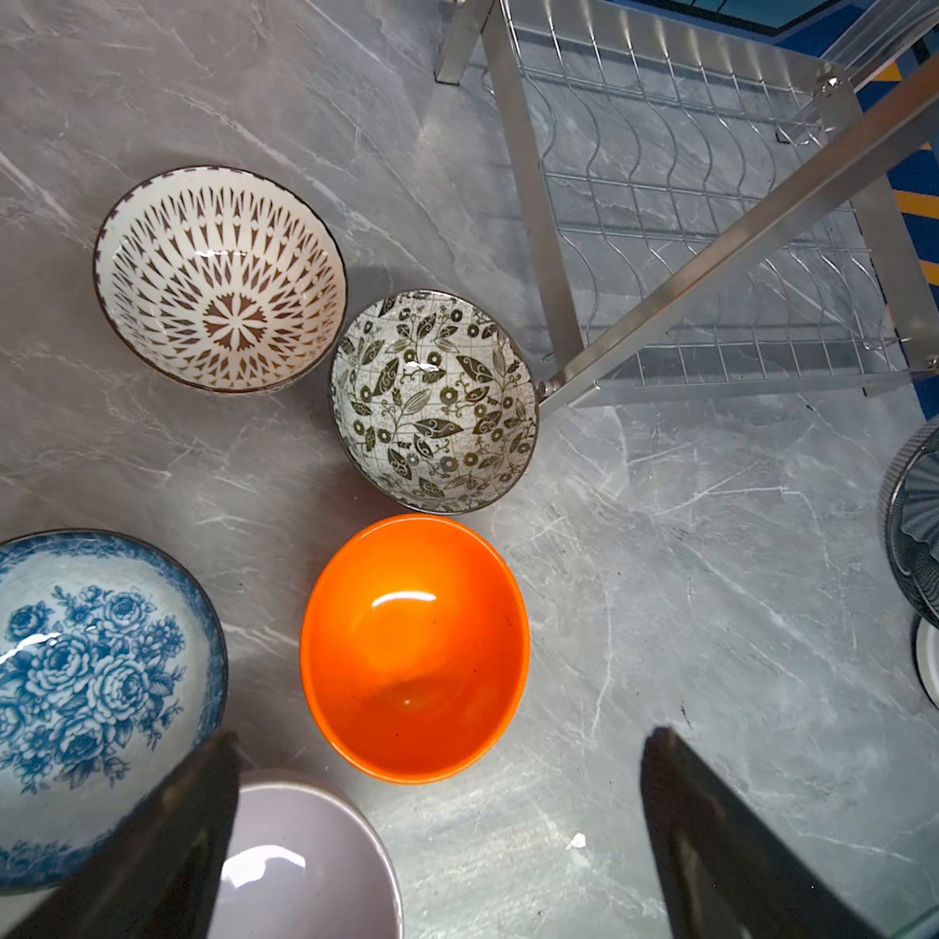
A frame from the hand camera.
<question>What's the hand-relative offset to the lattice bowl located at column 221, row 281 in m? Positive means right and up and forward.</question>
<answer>-0.124, +0.039, +0.243</answer>
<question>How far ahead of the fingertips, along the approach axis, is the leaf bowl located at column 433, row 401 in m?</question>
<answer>0.245</answer>
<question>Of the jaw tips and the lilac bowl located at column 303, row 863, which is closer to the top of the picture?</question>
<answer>the jaw tips</answer>
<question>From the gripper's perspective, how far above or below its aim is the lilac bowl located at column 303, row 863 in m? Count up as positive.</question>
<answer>-0.191</answer>
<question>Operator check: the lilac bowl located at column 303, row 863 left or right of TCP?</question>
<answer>left</answer>
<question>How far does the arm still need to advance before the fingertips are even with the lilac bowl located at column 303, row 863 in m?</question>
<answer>0.084</answer>
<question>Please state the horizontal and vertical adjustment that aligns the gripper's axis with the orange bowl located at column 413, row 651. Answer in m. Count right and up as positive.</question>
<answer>-0.017, -0.124</answer>
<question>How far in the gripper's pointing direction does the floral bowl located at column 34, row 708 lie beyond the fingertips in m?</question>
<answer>0.097</answer>
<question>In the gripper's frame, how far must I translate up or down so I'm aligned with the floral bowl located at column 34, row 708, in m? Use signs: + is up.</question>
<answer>-0.105</answer>
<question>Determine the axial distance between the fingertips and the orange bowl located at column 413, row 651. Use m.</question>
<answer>0.147</answer>
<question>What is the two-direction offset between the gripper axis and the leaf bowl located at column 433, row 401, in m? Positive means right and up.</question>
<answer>-0.007, -0.029</answer>
